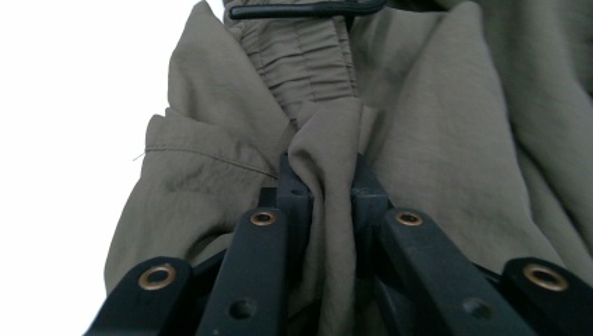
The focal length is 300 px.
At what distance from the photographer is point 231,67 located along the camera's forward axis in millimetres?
120

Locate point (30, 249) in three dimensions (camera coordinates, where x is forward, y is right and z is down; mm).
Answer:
(145, -128, 39)

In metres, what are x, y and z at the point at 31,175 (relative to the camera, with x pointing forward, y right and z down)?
(0.160, -0.141, 0.004)

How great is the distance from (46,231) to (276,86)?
13.3 centimetres

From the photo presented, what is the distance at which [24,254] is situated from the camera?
145 mm

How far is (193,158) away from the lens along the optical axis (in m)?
0.106

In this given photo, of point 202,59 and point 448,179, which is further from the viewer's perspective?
point 202,59

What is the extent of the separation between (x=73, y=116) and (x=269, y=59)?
0.126 m

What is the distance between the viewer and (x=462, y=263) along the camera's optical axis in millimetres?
57

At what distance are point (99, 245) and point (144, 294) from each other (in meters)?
0.113

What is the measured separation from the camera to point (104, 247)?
0.470ft

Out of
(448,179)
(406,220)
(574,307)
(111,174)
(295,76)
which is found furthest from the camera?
(111,174)

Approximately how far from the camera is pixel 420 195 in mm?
98

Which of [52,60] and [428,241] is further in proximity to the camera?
[52,60]

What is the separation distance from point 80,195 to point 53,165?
0.085ft

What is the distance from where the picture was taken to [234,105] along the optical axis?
12.1cm

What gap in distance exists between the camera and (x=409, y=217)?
2.83 inches
